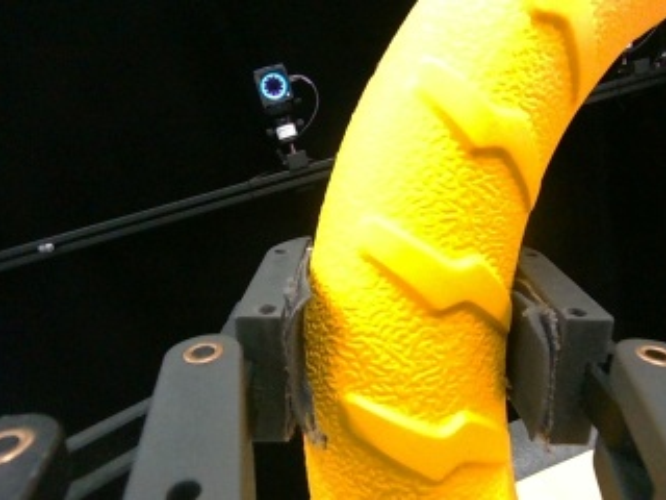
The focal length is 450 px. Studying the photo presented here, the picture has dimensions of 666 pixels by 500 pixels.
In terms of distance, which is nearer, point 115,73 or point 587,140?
point 115,73

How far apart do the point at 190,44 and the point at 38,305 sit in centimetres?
68.4

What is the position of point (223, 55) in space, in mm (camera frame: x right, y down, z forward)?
(-246, -442, 1041)

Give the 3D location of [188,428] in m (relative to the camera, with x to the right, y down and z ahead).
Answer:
(-0.018, 0.022, 0.057)

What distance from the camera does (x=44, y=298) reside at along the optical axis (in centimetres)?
107.3

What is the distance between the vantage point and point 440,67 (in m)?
0.07

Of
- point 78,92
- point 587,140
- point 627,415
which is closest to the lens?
point 627,415

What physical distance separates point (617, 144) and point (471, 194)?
54.34 inches

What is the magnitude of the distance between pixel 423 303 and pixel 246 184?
3.321 ft

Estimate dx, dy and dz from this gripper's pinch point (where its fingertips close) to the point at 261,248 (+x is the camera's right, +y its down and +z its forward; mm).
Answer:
(-191, -9, 1018)

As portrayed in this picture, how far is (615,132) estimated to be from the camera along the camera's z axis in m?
1.18

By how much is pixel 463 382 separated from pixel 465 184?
0.108ft

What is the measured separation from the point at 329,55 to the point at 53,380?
101.6cm

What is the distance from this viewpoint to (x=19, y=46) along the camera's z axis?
38.34 inches

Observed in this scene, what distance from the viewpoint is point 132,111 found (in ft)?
3.38

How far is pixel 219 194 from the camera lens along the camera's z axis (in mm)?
1048

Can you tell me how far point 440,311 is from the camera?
7.4 centimetres

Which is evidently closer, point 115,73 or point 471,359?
point 471,359

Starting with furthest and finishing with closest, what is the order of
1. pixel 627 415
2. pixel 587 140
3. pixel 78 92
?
pixel 587 140, pixel 78 92, pixel 627 415

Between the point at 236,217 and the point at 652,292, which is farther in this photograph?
the point at 652,292

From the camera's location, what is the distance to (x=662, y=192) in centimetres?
121.9

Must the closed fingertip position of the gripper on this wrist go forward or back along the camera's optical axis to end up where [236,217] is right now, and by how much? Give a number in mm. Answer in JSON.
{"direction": "forward", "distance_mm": 994}

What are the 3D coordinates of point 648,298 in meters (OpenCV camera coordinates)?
(0.959, 0.149, 1.306)

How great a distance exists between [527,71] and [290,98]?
1036mm

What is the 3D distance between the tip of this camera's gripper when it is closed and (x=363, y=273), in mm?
37

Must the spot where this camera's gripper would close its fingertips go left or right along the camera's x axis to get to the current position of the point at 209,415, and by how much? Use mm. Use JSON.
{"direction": "left", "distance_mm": 32}

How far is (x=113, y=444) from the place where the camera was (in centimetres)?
6.8
